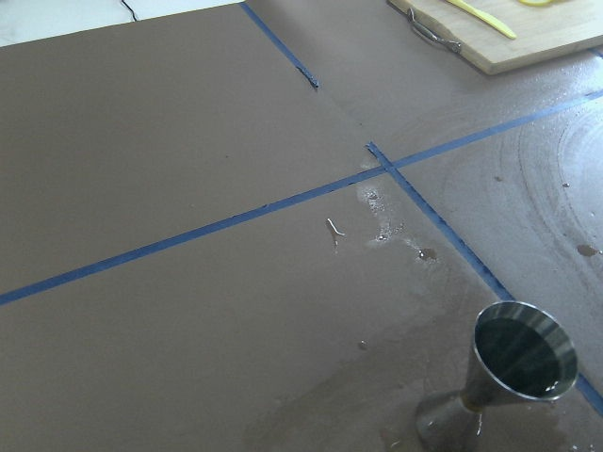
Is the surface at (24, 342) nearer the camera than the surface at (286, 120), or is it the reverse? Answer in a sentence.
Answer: Of the surface at (286, 120) and the surface at (24, 342), the one nearer the lens is the surface at (24, 342).
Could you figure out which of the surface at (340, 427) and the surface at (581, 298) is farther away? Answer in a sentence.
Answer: Looking at the surface at (340, 427) and the surface at (581, 298), the one further back is the surface at (581, 298).
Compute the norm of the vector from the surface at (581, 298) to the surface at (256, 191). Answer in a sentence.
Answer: Going straight from the surface at (581, 298) to the surface at (256, 191) covers 11.4 inches.
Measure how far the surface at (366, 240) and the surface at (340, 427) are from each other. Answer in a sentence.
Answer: The distance of the surface at (366, 240) from the surface at (340, 427) is about 6.2 inches.
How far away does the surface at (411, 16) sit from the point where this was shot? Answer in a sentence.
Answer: The surface at (411, 16) appears at a camera distance of 24.9 inches.
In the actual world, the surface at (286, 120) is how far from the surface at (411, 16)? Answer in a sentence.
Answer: A straight line from the surface at (286, 120) to the surface at (411, 16) would be 11.7 inches long.
